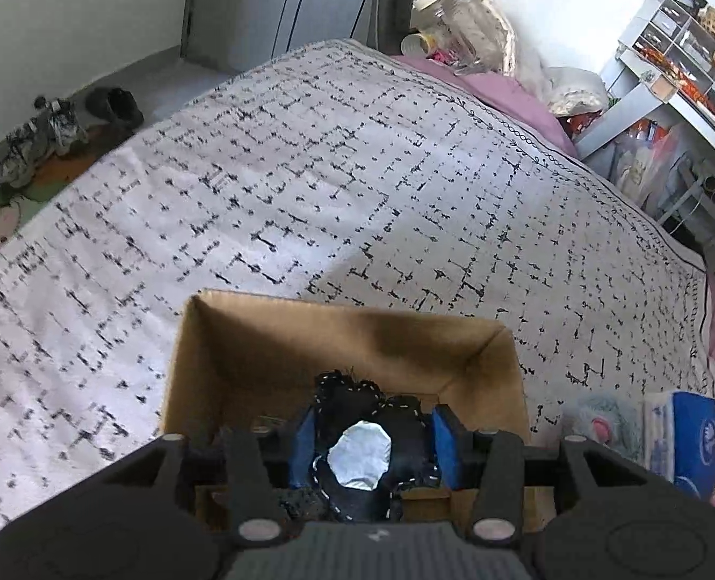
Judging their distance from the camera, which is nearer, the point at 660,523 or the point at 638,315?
the point at 660,523

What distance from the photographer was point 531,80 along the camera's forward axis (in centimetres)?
70.0

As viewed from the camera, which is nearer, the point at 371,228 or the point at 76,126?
the point at 371,228

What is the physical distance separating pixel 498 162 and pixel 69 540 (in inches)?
21.71

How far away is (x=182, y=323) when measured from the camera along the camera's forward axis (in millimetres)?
161

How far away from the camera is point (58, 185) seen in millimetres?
839

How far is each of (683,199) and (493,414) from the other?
3.384 feet

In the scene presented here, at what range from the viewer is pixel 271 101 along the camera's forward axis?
0.427 metres

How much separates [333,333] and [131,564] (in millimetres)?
155

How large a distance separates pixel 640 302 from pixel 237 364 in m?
0.458

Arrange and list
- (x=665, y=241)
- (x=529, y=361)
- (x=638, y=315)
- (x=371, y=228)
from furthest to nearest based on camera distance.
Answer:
1. (x=665, y=241)
2. (x=638, y=315)
3. (x=371, y=228)
4. (x=529, y=361)

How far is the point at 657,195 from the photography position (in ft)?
2.675

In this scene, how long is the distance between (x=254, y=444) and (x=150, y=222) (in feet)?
0.899

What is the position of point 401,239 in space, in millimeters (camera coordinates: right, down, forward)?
(39, -46, 357)

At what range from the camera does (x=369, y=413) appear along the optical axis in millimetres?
147

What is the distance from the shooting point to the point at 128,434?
210 mm

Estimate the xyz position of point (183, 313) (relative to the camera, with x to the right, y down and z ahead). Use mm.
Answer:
(-76, 9, 163)

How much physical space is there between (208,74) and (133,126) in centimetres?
46.0

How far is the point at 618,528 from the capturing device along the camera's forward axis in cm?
4.8

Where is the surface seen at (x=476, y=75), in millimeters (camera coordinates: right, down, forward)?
(221, -414, 662)

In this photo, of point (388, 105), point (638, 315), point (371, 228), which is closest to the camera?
point (371, 228)

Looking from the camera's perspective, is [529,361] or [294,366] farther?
[529,361]

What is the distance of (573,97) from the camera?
68.3 cm
